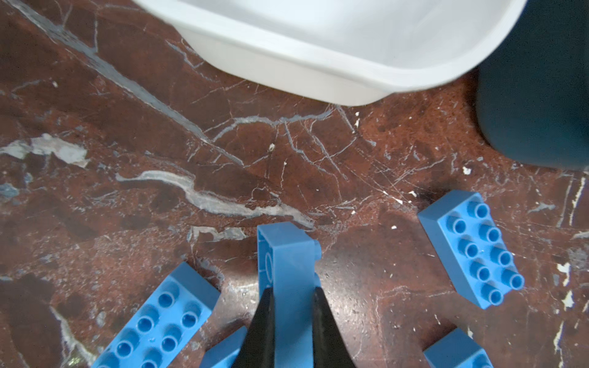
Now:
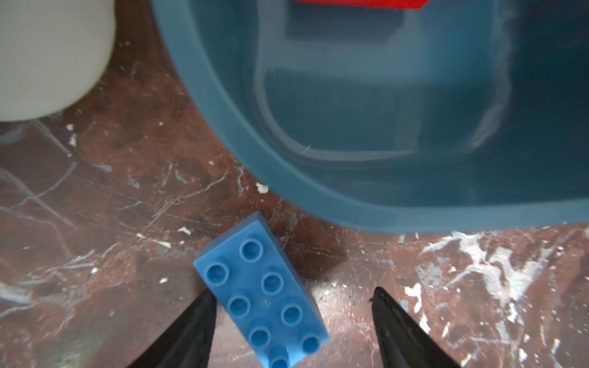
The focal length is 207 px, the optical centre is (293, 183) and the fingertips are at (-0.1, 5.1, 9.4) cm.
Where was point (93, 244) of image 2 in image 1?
[356, 194]
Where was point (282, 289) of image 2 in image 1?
[500, 240]
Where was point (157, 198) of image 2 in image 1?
[400, 168]
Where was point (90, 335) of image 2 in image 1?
[342, 258]
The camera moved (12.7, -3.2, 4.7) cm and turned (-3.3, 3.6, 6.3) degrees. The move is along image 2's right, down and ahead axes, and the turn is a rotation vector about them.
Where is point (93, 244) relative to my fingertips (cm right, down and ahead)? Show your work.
Match in image 1: (356, 194)
Lens distortion: small
With the camera's turn undone = (356, 194) rotated by (3.3, -3.6, -6.3) degrees = (342, 176)
Shift in x = 342 − 93 = 249 px
Pixels from centre = 342 − 293 = 49 px
Depth = (focal length × move right − pixels from centre × move ahead) ÷ shift = (207 × 12.7 − 49 × 4.7) ÷ 249 = (2628.9 − 230.3) ÷ 249 = 2398.6 ÷ 249 = 9.6 cm
Right of the camera ≈ -9.4 cm
Down from the camera ≈ 2.7 cm
Offset = (right, down, depth) − fingertips = (-9.4, 2.7, 9.6) − (-0.1, 5.1, 9.4) = (-9.3, -2.4, 0.2) cm
Is that point where the fingertips would close? no
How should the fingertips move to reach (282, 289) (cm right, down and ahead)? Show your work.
Match in image 1: (500, 240)
Lens distortion: small
With the camera's turn undone = (500, 240) rotated by (3.3, -3.6, -6.3) degrees = (477, 204)
Shift in x = 477 − 282 = 195 px
Pixels from centre = 477 − 293 = 184 px
Depth = (focal length × move right − pixels from centre × move ahead) ÷ shift = (207 × 12.7 − 184 × 4.7) ÷ 195 = (2628.9 − 864.8) ÷ 195 = 1764.1 ÷ 195 = 9.0 cm
Right of the camera ≈ -0.5 cm
Down from the camera ≈ 4.4 cm
Offset = (right, down, depth) − fingertips = (-0.5, 4.4, 9.0) − (-0.1, 5.1, 9.4) = (-0.4, -0.7, -0.4) cm
Is that point where the fingertips would close? yes
